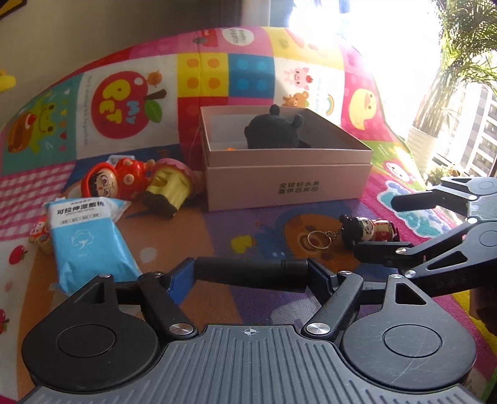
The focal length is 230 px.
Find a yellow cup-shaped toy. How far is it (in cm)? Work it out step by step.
Position in the image: (167, 188)
Opposite edges: (149, 181), (190, 196)
Apparent size = sqrt((190 - 149)**2 + (196 - 181)**2) = 44 px
Physical size ~ 4.4 cm
Distance from the camera = focal length * physical size / apparent size = 230 * 4.4 / 44 = 23.0 cm
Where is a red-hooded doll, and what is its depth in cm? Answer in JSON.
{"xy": [105, 182], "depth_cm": 21.4}
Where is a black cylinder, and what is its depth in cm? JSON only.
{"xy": [242, 275], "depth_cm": 13.1}
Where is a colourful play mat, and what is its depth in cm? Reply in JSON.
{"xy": [249, 223], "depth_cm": 23.4}
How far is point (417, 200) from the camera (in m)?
0.193
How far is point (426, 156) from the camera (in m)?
1.317
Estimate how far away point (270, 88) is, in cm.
43.9
